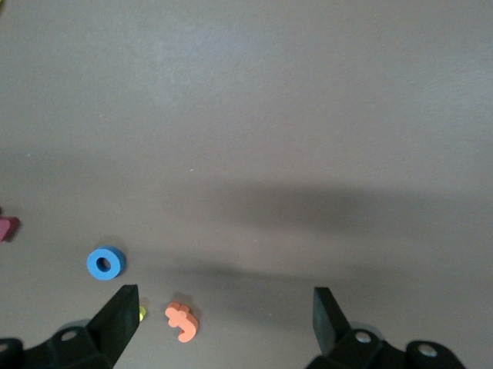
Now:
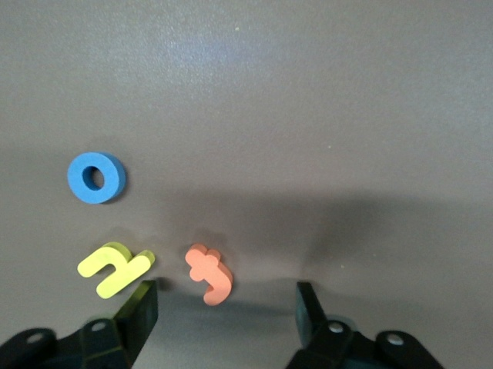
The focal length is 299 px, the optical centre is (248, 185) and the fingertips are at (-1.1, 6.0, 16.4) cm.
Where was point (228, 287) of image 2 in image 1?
[194, 330]
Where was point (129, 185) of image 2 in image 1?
[127, 265]
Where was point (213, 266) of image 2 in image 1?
[183, 317]
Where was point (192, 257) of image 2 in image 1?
[169, 312]
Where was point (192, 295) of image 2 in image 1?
[170, 335]
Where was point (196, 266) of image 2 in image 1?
[172, 317]
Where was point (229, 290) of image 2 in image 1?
[194, 332]
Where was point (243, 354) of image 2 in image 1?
out of view
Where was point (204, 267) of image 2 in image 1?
[177, 318]
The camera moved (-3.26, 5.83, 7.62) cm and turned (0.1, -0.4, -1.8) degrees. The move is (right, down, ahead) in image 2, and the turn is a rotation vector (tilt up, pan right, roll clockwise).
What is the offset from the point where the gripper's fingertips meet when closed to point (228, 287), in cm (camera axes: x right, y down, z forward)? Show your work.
Match in image 1: (194, 330)
Lens distortion: small
With the camera's turn undone = (194, 330) rotated by (-0.1, 0.4, 1.8) degrees = (192, 329)
Shift in y = 329 − 287 = 42 px
Pixels from centre = 329 − 185 = 144 px
Depth = (focal length × move down − pixels from centre × move ahead) ÷ shift = (299 × 5.83 − 144 × 7.62) ÷ 42 = (1743.17 − 1097.28) ÷ 42 = 645.89 ÷ 42 = 15.4 cm
Right of the camera = (x − centre x) × depth ÷ focal length = (228 − 248) × 15.4 ÷ 299 = -1.0 cm
Down from the camera = (y − centre y) × depth ÷ focal length = (287 − 185) × 15.4 ÷ 299 = 5.3 cm
Offset = (right, down, depth) − fingertips = (-1.0, 5.3, 15.4) − (-1.1, 6.0, 16.4) = (0.1, -0.7, -1.0) cm
Between the fingers? yes
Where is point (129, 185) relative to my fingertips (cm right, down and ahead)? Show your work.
Match in image 1: (127, 265)
Lens distortion: small
With the camera's turn undone = (127, 265) rotated by (-0.1, 0.4, 1.8) degrees = (127, 262)
Shift in y = 262 − 185 = 77 px
Pixels from centre = 262 − 185 = 77 px
Depth = (focal length × move down − pixels from centre × move ahead) ÷ shift = (299 × 5.83 − 77 × 7.62) ÷ 77 = (1743.17 − 586.74) ÷ 77 = 1156.43 ÷ 77 = 15.0 cm
Right of the camera = (x − centre x) × depth ÷ focal length = (129 − 248) × 15.0 ÷ 299 = -6.0 cm
Down from the camera = (y − centre y) × depth ÷ focal length = (185 − 185) × 15.0 ÷ 299 = 0.0 cm
Offset = (right, down, depth) − fingertips = (-6.0, 0.0, 15.0) − (-1.1, 6.0, 16.4) = (-4.9, -6.0, -1.4) cm
Between the fingers? no
